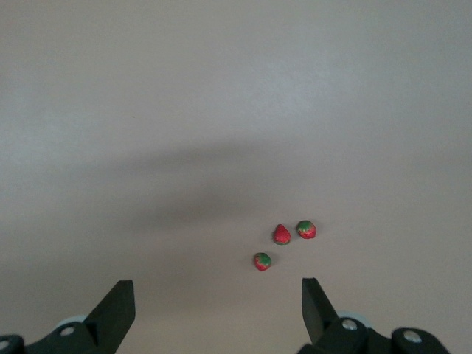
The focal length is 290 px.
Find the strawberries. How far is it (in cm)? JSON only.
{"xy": [282, 234], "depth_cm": 52.7}
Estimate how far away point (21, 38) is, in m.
0.485
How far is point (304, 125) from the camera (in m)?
0.502
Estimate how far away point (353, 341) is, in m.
0.095
